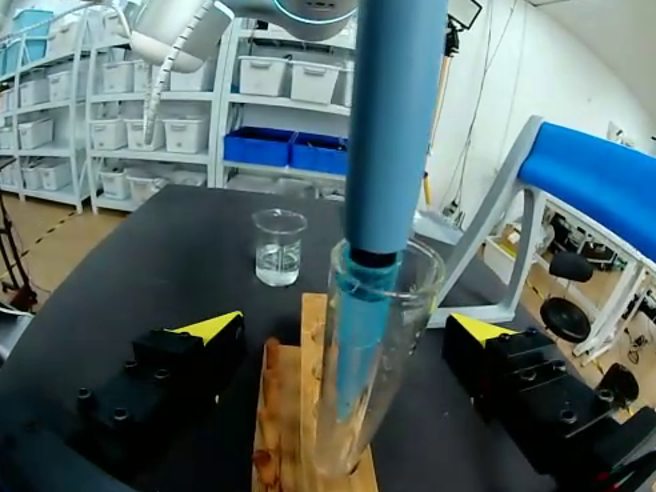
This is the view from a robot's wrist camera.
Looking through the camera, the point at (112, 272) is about 11.9 inches away.
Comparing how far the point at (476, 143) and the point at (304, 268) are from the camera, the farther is the point at (476, 143).
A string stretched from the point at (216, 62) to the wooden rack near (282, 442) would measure 80.2 inches.
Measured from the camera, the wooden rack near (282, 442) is 6.6 inches away.
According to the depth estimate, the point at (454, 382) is 9.9 inches from the camera.
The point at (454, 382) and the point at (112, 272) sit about 17.4 inches from each other.
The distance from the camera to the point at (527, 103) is 79.6 inches.
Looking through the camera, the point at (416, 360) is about 11.0 inches away.
